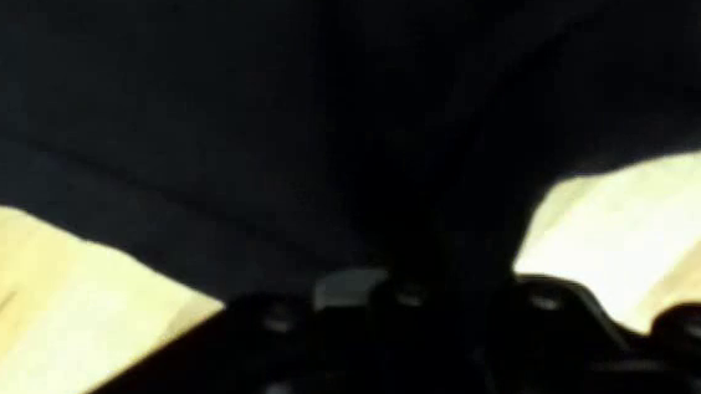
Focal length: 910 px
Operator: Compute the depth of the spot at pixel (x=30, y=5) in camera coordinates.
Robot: 19.2 centimetres.
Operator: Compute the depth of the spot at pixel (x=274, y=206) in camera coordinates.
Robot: 20.0 centimetres.
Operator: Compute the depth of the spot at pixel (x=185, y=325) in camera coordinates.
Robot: 22.5 centimetres.
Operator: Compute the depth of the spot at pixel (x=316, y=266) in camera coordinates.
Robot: 20.2 centimetres.
